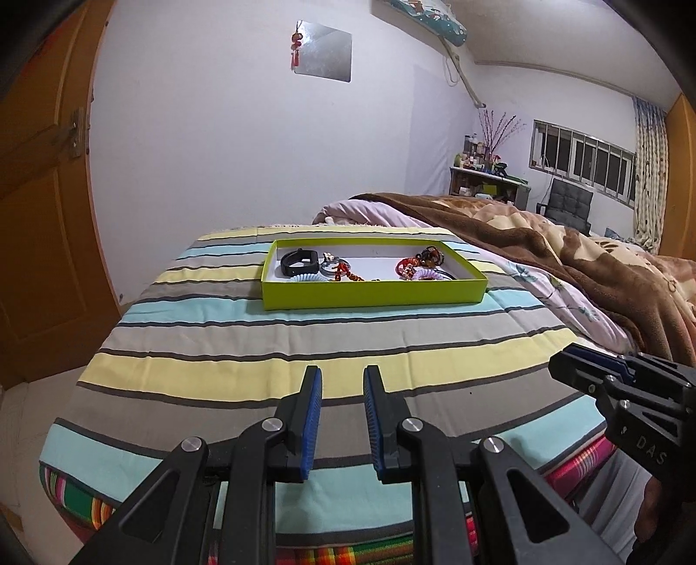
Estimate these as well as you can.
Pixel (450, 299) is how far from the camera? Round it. 32 cm
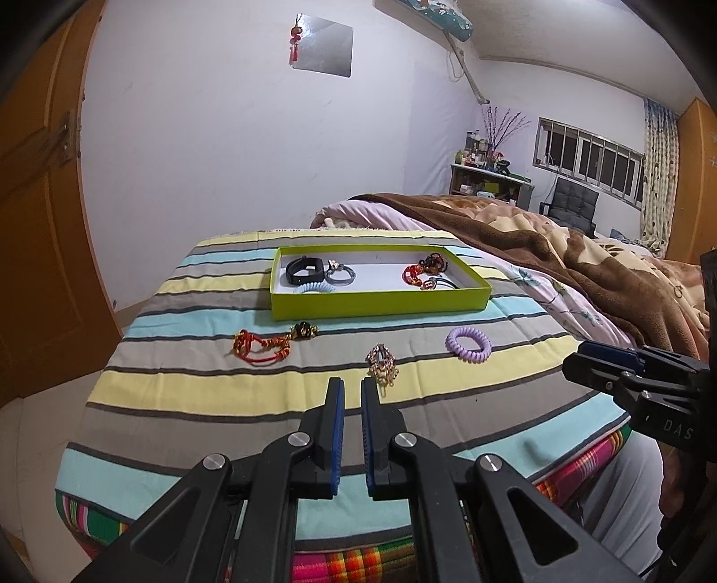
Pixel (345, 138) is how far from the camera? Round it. 143 cm
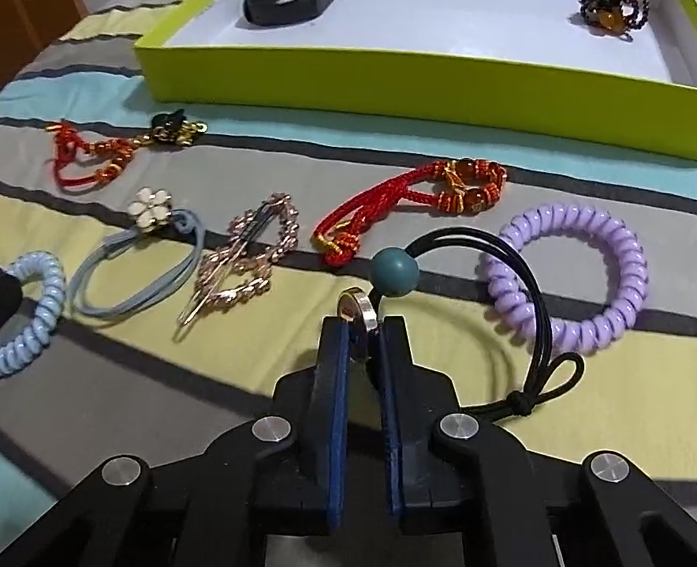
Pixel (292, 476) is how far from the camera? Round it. 7 cm
